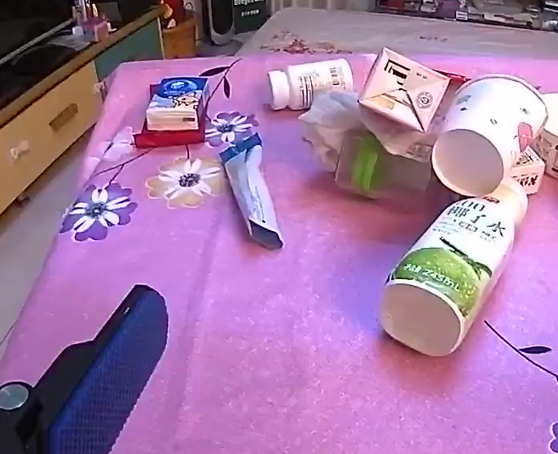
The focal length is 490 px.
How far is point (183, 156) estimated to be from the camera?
1.476 ft

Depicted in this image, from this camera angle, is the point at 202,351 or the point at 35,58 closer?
the point at 202,351

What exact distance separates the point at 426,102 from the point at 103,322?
0.834 feet

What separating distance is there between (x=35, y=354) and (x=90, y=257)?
9.2 centimetres

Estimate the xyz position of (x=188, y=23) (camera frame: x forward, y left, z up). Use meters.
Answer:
(2.316, 0.483, 1.002)

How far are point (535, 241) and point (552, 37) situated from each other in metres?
2.29

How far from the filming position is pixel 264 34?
7.353 feet

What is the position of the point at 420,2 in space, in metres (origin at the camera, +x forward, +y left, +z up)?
(2.326, -0.726, 1.176)

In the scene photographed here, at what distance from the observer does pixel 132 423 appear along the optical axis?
0.25 meters

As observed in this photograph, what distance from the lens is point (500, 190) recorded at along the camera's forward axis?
318mm

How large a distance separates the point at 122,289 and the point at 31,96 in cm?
140.9

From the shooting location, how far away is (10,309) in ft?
4.10

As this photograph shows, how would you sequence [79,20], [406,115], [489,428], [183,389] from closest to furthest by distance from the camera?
[489,428]
[183,389]
[406,115]
[79,20]

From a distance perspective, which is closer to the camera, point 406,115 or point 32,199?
point 406,115

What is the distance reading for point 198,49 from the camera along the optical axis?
247.8cm

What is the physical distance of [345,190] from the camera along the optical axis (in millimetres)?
396

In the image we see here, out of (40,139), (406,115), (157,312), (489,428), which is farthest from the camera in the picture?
(40,139)

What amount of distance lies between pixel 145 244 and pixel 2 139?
51.28 inches

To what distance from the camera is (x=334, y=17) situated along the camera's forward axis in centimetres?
236.8

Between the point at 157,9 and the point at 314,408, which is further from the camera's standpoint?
the point at 157,9

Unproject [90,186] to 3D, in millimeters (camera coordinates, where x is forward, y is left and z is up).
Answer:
(422, 171, 32)

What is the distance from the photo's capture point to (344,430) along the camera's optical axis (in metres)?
0.24

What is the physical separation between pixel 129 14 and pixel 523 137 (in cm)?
202.4
